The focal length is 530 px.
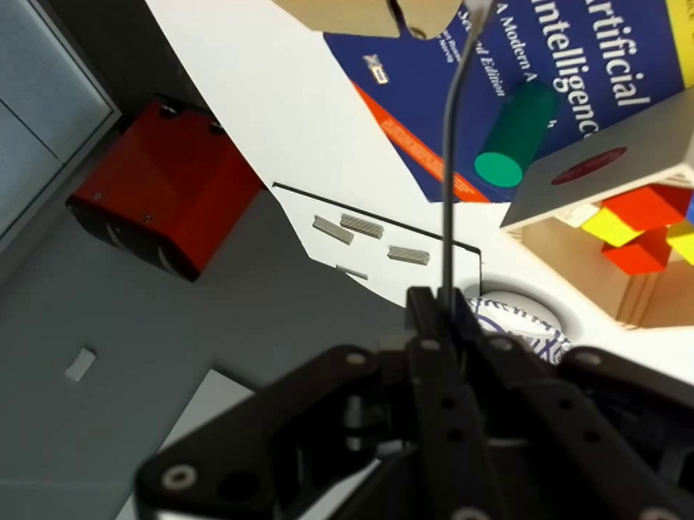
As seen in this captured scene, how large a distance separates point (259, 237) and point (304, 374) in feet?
7.20

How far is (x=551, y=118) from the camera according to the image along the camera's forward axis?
1.145ft

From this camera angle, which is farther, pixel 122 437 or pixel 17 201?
pixel 17 201

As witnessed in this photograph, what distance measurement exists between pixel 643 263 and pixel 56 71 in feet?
8.99

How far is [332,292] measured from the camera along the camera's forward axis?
2079 mm

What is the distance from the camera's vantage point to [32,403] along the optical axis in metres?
2.17

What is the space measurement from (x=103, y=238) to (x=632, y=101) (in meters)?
2.32

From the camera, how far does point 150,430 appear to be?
1996 millimetres

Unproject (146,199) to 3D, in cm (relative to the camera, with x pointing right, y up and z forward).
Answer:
(-79.2, 23.9, 207.6)

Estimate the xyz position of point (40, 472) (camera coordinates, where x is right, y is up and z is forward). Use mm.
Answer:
(-1186, -825, 2024)

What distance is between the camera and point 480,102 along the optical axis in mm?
368

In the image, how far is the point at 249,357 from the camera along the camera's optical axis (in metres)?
2.04

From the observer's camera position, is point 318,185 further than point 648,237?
Yes

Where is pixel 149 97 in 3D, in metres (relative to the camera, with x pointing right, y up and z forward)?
(-0.976, 0.801, 2.597)

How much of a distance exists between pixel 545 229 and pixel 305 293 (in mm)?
1764

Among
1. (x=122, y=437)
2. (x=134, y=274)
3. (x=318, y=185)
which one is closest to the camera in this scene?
(x=318, y=185)

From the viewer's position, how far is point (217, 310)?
2160 millimetres

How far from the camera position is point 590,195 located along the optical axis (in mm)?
301

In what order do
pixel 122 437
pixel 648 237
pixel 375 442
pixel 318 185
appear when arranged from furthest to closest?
pixel 122 437 > pixel 318 185 > pixel 648 237 > pixel 375 442

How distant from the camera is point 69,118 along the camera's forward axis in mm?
2580

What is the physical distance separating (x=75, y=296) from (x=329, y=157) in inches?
85.14

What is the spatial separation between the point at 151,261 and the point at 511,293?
185.0cm

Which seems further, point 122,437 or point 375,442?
point 122,437
